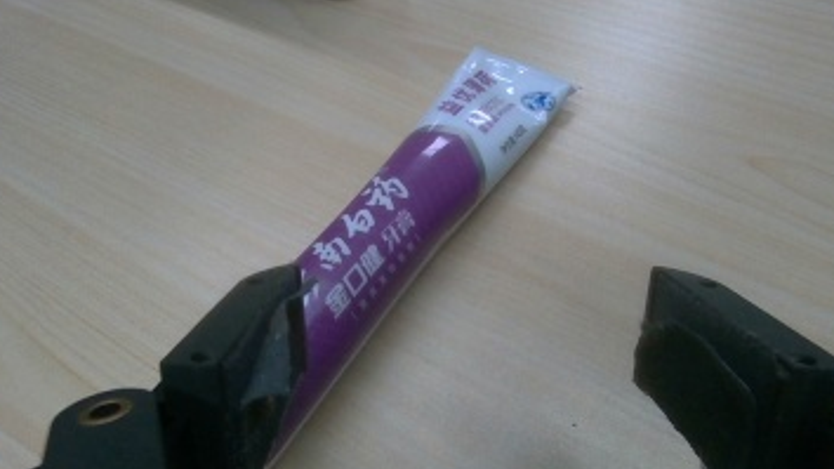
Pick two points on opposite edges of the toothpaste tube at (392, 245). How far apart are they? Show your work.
True size ≈ 2.6 cm
Edges: (345, 207), (418, 267)
Size in the image = √((418 − 345)² + (267 − 207)²) = 94 px
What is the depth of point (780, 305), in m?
0.16
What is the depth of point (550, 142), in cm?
19.7
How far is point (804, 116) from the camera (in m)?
0.20
